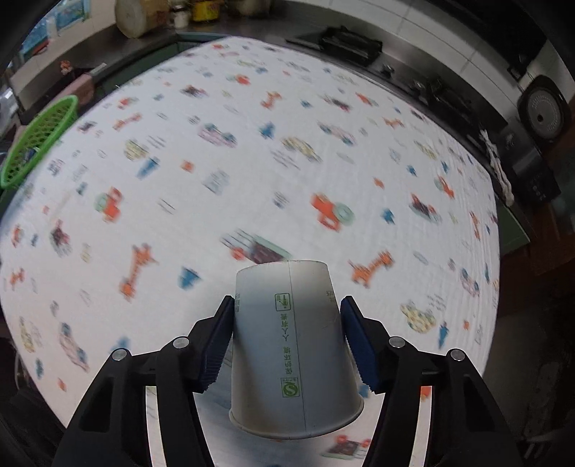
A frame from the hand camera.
So how much further back is pixel (125, 106) than pixel (314, 298), then (centimetres)?

14 cm

Which is closer to where the photo was taken from, pixel (376, 133) or pixel (471, 282)?

pixel (471, 282)

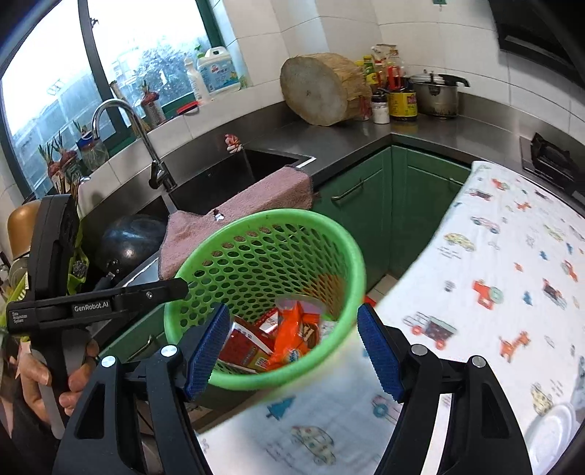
So how much further back is pixel (378, 114) than pixel (435, 341), then (centimetres)?

49 cm

Which is closer to where the photo was taken from, pixel (262, 234) or pixel (178, 303)?

pixel (178, 303)

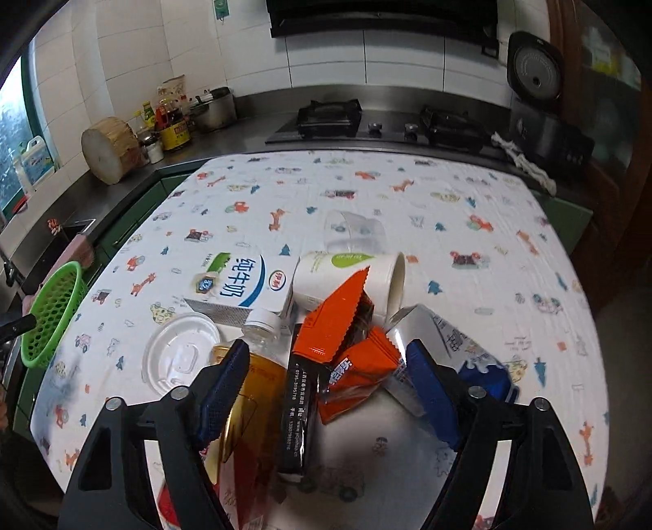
So how much further back is pixel (418, 198) than pixel (508, 273), then (centimetres)?

11 cm

Which is closer to where the photo was taken from, pixel (435, 143) or pixel (220, 90)?

pixel (435, 143)

